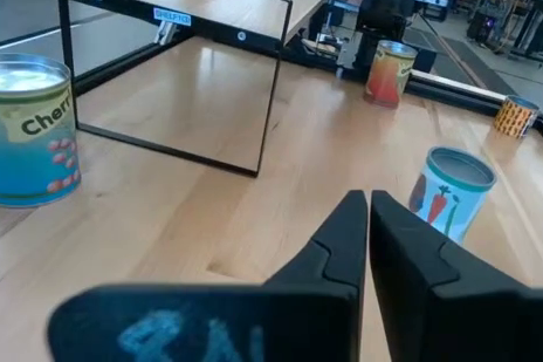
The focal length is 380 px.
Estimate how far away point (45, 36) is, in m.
2.525
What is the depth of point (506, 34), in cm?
480.6
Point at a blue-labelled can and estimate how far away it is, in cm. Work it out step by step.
Pixel: (455, 182)
Edge pixels: (421, 175), (478, 207)
Size in pixels = sqrt((478 - 421)**2 + (207 - 175)**2) = 65 px
Actual size ~ 5.7 cm
Depth = focal length * actual size / size in pixels = 380 * 5.7 / 65 = 33.3 cm
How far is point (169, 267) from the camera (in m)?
0.278
